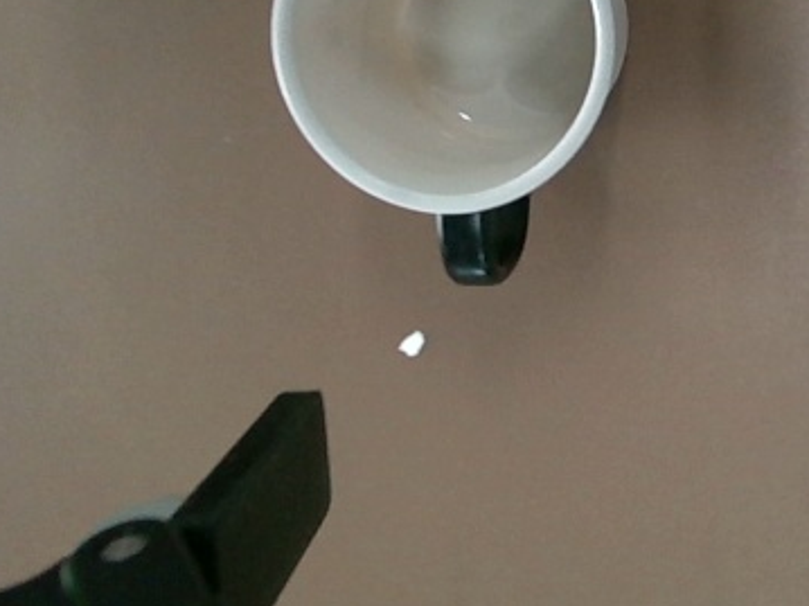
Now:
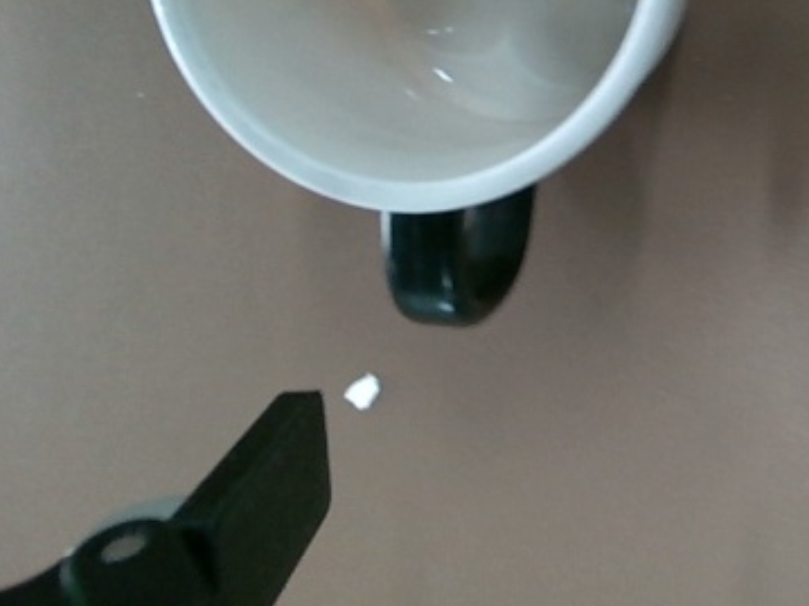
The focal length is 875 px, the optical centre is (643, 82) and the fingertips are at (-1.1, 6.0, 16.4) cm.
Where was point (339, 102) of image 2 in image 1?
[396, 142]
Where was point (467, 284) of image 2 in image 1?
[493, 256]
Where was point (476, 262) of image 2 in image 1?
[497, 240]
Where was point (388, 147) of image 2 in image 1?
[436, 170]
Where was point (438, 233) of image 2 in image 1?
[474, 223]
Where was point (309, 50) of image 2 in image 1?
[370, 107]
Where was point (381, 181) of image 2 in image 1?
[434, 194]
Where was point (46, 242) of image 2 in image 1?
[162, 253]
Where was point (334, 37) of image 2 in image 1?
[383, 95]
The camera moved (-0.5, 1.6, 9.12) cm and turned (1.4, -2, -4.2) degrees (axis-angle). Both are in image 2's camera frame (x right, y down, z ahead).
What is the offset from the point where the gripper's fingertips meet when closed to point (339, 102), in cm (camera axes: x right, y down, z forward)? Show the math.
Match in image 1: (396, 142)
Lens distortion: small
Corrected for the turn = (396, 142) rotated by (-1.4, 2, 4.2) degrees = (424, 146)
Parallax in x = 424 - 339 = 85 px
Pixels from centre = 424 - 643 = -219 px
Depth = (focal length · move right - pixels from centre · move ahead) / parallax = (875 · (-0.5) - (-219) · 9.12) / 85 = (-437.5 - (-1997.28)) / 85 = 1559.78 / 85 = 18.4 cm
Right of the camera = (x - centre x) · depth / focal length = (339 - 643) · 18.4 / 875 = -6.4 cm
Down from the camera = (y - centre y) · depth / focal length = (102 - 82) · 18.4 / 875 = 0.4 cm
Offset = (right, down, depth) - fingertips = (-6.4, 0.4, 18.4) - (-1.1, 6.0, 16.4) = (-5.3, -5.6, 2.0) cm
Is that point where the fingertips would close? no
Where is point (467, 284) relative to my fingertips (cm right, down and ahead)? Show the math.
Match in image 1: (493, 256)
Lens distortion: small
Corrected for the turn = (493, 256) rotated by (-1.4, 2, 4.2) degrees = (510, 267)
Parallax in x = 510 - 467 = 43 px
Pixels from centre = 510 - 643 = -133 px
Depth = (focal length · move right - pixels from centre · move ahead) / parallax = (875 · (-0.5) - (-133) · 9.12) / 43 = (-437.5 - (-1212.96)) / 43 = 775.46 / 43 = 18.0 cm
Right of the camera = (x - centre x) · depth / focal length = (467 - 643) · 18.0 / 875 = -3.6 cm
Down from the camera = (y - centre y) · depth / focal length = (284 - 82) · 18.0 / 875 = 4.2 cm
Offset = (right, down, depth) - fingertips = (-3.6, 4.2, 18.0) - (-1.1, 6.0, 16.4) = (-2.5, -1.8, 1.6) cm
Is that point where the fingertips would close? no
